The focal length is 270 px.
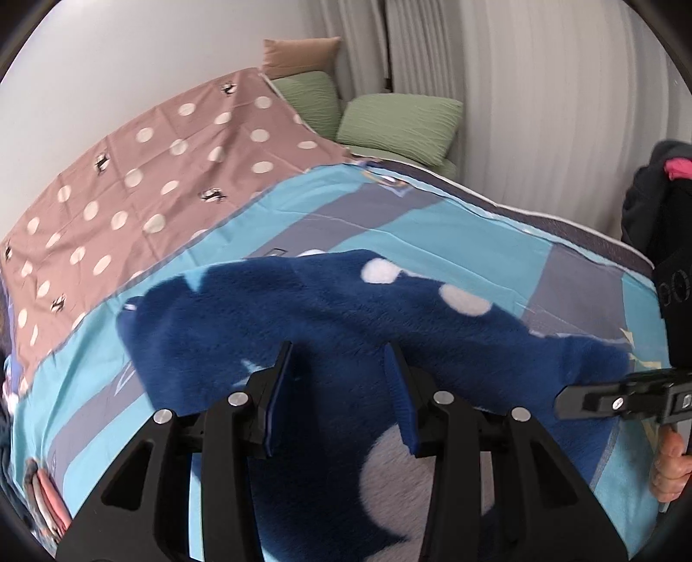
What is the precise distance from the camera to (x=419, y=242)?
36.0cm

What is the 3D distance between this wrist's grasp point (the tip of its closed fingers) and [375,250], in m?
0.232

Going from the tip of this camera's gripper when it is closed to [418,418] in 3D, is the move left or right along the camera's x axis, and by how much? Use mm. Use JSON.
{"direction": "right", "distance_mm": 23}

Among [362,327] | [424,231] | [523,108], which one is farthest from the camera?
[523,108]

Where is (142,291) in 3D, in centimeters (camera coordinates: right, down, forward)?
(-46.2, 2.6, 48.3)

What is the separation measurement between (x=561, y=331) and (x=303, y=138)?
0.984 m

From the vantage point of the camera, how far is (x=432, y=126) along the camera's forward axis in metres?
0.779

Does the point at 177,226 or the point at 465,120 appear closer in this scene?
the point at 177,226

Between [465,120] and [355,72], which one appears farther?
[355,72]

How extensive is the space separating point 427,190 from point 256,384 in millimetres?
561

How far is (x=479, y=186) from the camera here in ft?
3.327

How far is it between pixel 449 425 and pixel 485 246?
361 mm

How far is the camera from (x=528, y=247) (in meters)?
0.365

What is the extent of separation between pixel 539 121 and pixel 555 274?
2.595ft

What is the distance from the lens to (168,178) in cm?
69.6

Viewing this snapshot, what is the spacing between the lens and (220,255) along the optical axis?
0.552m

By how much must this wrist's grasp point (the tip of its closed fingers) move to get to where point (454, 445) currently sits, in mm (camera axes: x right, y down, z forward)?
(30, 9, -75)

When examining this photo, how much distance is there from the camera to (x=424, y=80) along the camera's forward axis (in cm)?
85.1

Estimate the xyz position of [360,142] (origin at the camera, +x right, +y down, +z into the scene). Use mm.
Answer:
(74, -568, 996)

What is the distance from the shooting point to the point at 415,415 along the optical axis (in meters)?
0.071

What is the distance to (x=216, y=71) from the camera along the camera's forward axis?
0.785 m

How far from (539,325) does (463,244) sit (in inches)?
6.77

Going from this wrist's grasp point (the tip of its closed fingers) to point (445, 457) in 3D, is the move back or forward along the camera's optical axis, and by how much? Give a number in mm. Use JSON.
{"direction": "back", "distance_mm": 78}

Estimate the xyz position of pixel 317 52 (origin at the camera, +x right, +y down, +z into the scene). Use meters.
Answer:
(-0.123, -1.085, 0.916)

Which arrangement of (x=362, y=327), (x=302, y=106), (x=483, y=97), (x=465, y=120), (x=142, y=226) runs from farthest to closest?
(x=302, y=106) → (x=465, y=120) → (x=483, y=97) → (x=142, y=226) → (x=362, y=327)

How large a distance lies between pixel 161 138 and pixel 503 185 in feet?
4.488

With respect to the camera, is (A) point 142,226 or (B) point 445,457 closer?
(B) point 445,457
